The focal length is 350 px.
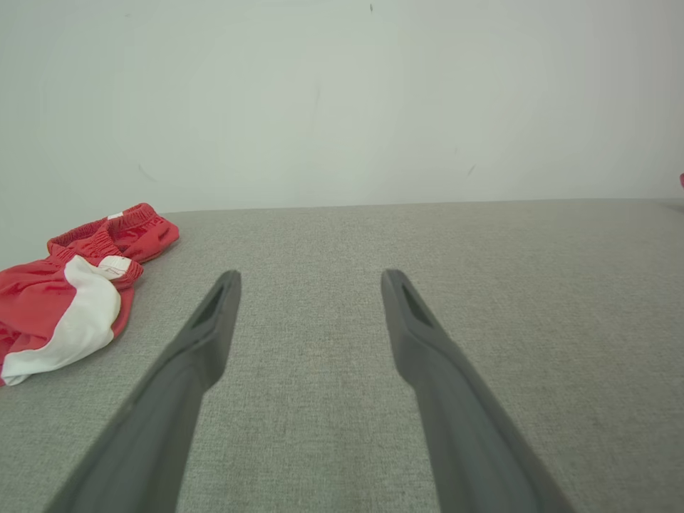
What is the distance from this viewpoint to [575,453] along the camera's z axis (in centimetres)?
18.6

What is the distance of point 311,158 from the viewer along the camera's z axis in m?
0.599

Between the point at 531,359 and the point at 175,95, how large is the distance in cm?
59.3

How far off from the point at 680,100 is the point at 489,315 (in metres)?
0.632

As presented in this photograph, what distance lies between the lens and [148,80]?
52.3cm

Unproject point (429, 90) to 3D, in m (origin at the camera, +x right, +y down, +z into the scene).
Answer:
(0.137, -0.261, 0.566)

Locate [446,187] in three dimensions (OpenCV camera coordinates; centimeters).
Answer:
(18.4, -12.4, 64.1)

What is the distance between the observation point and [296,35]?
0.517 meters

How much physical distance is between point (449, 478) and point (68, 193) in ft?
2.503

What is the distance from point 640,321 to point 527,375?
0.111 metres

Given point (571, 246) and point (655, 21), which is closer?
point (571, 246)

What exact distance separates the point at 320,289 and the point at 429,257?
0.369ft

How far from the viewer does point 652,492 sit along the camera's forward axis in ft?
0.561

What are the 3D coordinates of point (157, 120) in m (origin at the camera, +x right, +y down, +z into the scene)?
(-0.306, -0.229, 0.550)

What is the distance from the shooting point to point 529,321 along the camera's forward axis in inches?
10.27

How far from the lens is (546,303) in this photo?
10.94 inches

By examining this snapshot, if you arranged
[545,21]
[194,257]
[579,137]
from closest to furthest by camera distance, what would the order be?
[194,257] < [545,21] < [579,137]

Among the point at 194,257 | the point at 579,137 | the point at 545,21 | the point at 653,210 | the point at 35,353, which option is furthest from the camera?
the point at 579,137

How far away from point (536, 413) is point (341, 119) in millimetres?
500

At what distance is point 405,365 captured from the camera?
8.7cm

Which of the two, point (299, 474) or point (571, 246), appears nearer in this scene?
point (299, 474)

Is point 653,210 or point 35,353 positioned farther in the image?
point 653,210

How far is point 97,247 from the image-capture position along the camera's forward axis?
0.295 metres
